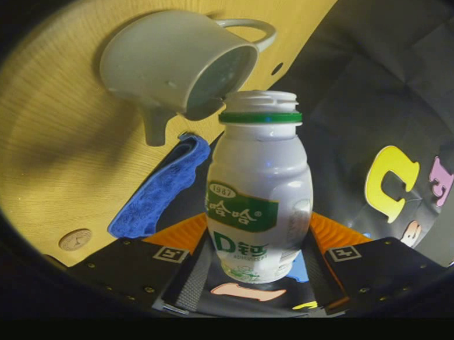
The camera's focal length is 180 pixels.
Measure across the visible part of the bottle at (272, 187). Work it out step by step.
Actual size ≈ 5.6 cm
Edge pixels: (206, 187), (312, 187)
Apparent size = 312 − 206 = 106 px
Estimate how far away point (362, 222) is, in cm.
48.1
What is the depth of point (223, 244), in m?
0.098
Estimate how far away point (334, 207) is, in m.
0.471
